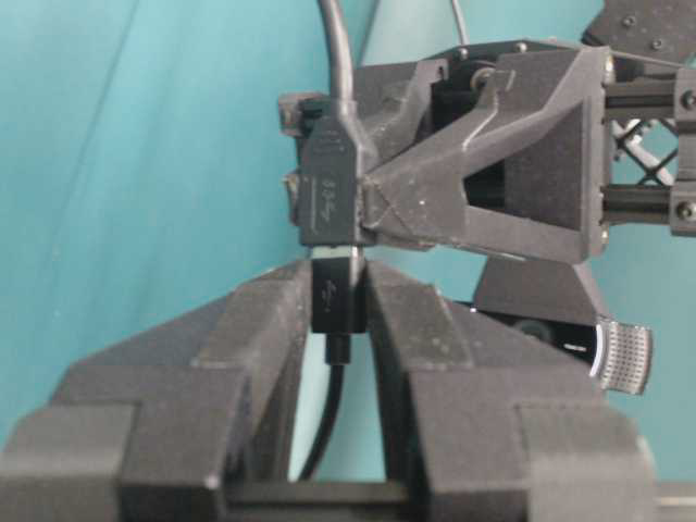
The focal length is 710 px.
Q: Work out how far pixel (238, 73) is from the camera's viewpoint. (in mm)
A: 426 millimeters
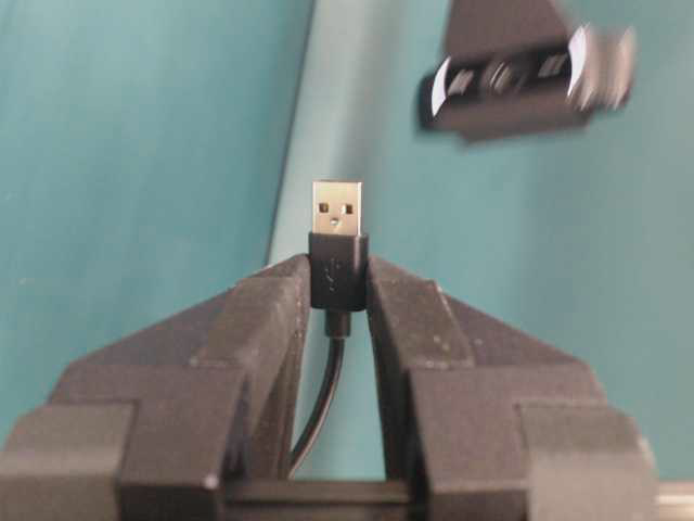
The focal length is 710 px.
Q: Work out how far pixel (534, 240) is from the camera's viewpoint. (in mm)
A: 585 millimeters
